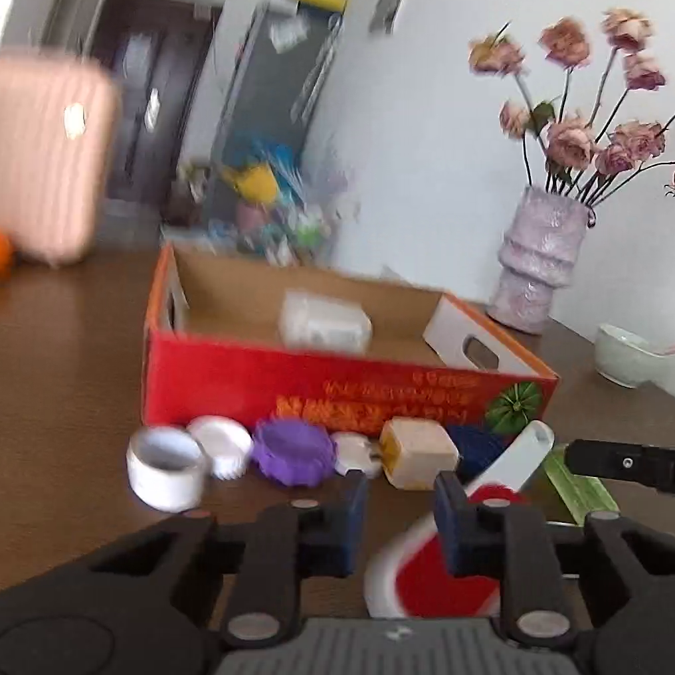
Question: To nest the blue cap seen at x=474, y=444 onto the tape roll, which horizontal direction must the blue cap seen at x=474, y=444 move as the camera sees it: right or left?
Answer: Left

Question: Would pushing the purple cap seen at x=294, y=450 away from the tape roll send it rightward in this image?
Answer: Yes

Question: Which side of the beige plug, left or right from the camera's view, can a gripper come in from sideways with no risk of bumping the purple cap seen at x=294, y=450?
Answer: Right

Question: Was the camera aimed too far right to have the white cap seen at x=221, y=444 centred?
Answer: Yes

